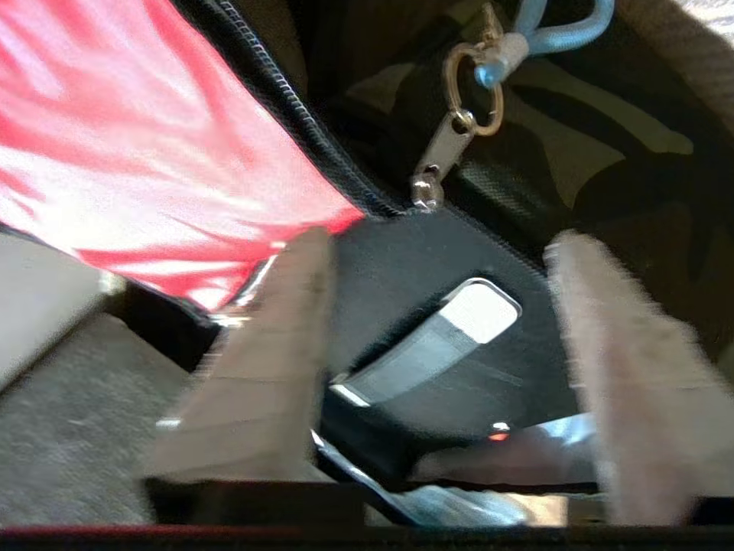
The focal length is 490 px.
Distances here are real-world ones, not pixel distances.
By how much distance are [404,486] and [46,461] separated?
19.48 inches

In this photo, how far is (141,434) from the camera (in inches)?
26.35

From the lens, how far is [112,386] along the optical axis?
68.5 cm

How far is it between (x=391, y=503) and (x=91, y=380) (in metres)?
0.49

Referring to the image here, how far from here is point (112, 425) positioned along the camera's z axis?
66.9 centimetres

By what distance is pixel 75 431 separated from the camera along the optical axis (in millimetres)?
650

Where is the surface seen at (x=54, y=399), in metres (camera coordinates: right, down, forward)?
(-0.395, 0.157, 0.652)

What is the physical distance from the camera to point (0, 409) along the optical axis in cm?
62.4

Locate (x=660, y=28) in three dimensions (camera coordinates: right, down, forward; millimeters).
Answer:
(155, -131, 249)

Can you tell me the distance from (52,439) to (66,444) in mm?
16

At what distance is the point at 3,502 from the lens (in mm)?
596

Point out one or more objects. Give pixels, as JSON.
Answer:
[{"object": "open camouflage bag", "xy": [600, 175]}]

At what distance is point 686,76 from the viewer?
25.7cm

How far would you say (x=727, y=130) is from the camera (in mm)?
260

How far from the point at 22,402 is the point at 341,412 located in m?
0.49
